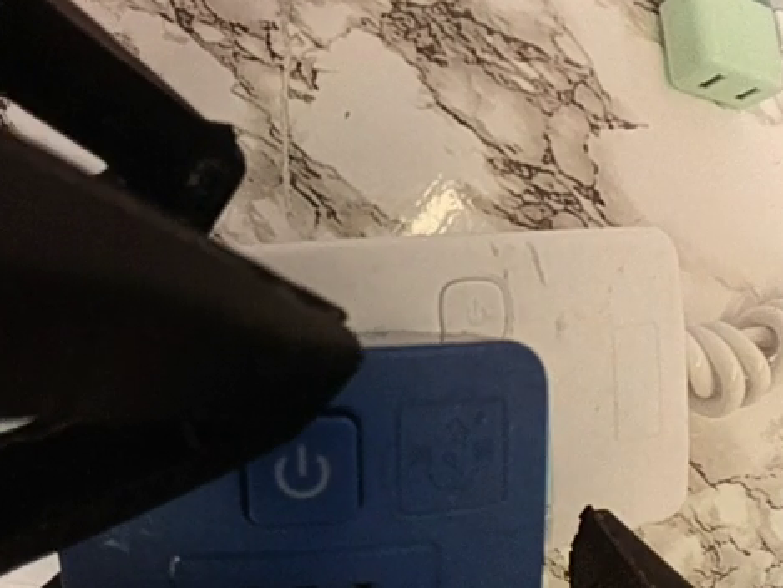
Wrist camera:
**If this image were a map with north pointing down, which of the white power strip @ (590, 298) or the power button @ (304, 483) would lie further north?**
The power button

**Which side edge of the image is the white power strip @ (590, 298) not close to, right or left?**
Left

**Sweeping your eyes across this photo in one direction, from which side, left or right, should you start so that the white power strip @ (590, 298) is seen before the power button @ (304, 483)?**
Right

